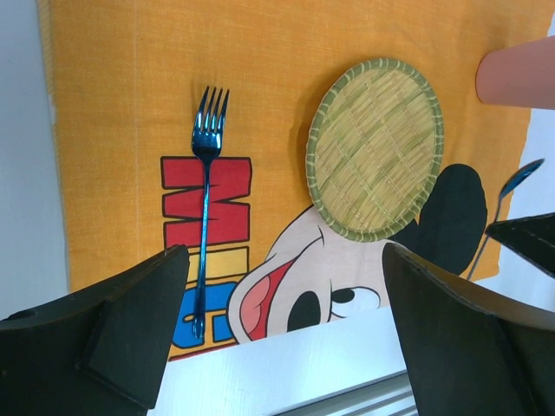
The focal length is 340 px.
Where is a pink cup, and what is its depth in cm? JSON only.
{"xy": [515, 77], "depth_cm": 36.6}
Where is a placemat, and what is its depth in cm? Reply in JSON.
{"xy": [375, 149], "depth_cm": 34.6}
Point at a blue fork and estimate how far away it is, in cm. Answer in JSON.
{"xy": [211, 120], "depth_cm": 26.4}
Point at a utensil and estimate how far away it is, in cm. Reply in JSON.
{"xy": [513, 181], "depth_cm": 48.6}
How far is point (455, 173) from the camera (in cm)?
42.2
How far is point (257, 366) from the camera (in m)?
0.344
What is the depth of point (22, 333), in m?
0.057
